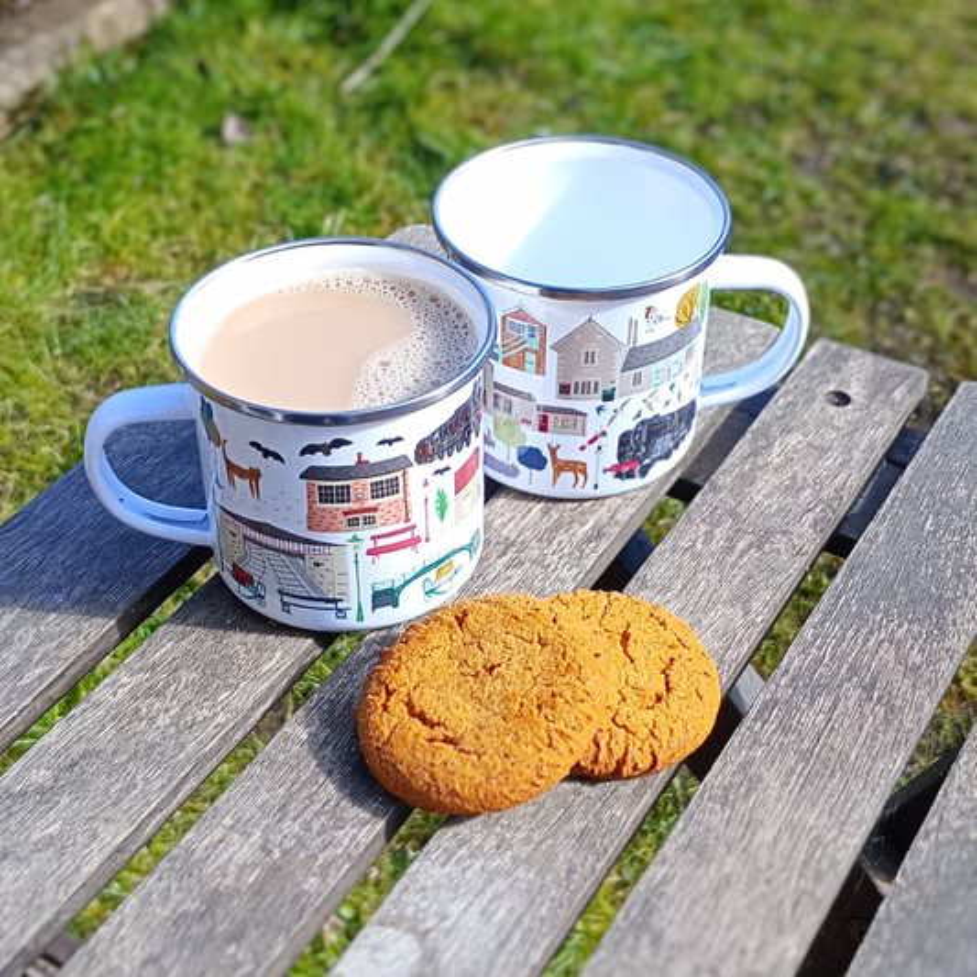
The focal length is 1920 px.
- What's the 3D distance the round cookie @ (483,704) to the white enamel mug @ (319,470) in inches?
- About 2.9 inches apart.
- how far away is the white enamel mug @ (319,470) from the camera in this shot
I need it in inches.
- Roughly 19.7 inches.
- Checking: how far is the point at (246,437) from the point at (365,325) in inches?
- About 2.5 inches apart.
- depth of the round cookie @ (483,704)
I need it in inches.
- Roughly 19.8 inches from the viewpoint.
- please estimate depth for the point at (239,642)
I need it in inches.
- Roughly 21.3 inches from the viewpoint.
